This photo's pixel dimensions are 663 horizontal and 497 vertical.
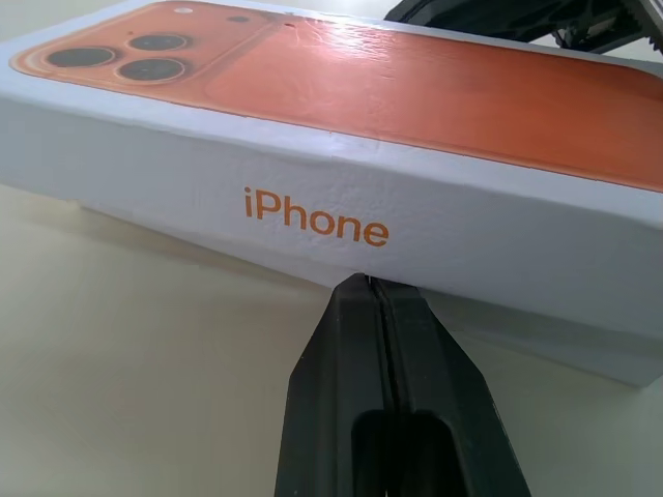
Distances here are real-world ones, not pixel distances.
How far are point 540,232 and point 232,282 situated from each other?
83mm

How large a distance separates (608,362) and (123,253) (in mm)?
139

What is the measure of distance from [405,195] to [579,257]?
0.03m

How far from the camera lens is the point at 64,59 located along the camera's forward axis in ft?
0.32

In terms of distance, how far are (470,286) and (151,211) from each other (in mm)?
67

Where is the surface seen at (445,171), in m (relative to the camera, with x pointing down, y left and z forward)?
(-0.013, -0.019, 0.067)

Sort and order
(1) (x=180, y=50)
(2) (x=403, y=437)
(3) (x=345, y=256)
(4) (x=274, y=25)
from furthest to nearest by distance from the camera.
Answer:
(4) (x=274, y=25) → (1) (x=180, y=50) → (3) (x=345, y=256) → (2) (x=403, y=437)

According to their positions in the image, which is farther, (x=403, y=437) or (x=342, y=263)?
(x=342, y=263)

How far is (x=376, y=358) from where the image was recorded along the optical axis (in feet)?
0.20

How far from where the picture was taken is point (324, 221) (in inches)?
2.97

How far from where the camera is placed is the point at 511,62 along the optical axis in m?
0.12

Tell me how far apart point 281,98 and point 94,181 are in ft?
0.14

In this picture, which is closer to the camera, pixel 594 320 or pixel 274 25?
pixel 594 320

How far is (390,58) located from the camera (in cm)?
11.5

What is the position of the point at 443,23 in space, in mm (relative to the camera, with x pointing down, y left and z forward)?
(-84, -41, 148)

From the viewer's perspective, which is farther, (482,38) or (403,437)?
(482,38)

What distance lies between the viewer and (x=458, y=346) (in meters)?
0.07

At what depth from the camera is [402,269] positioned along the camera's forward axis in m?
0.08

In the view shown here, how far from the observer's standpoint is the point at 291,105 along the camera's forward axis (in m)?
0.08

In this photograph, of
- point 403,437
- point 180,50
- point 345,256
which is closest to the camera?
point 403,437

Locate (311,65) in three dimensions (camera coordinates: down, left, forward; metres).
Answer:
(-0.048, 0.006, 0.105)

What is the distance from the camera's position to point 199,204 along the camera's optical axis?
0.08 m
